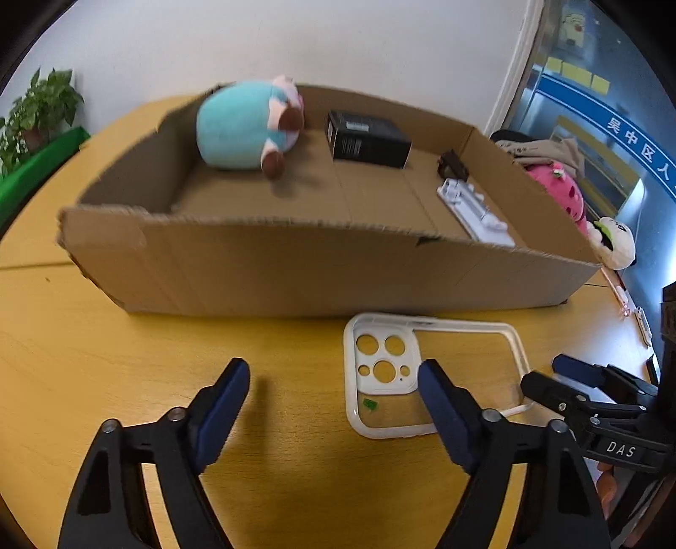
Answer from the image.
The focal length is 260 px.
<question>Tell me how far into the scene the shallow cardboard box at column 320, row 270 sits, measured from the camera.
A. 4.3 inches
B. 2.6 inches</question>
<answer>A</answer>
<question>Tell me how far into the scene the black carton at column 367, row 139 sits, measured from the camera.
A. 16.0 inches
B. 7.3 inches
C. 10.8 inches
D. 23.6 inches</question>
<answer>C</answer>
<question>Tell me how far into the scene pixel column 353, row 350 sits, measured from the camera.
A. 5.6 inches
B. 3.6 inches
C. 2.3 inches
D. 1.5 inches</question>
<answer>A</answer>
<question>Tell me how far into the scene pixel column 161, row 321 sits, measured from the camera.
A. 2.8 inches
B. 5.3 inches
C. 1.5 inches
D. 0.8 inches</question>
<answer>B</answer>
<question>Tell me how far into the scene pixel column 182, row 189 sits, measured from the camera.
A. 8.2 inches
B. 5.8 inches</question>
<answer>A</answer>
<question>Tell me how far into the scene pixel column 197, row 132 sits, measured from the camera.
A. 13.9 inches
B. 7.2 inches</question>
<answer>B</answer>
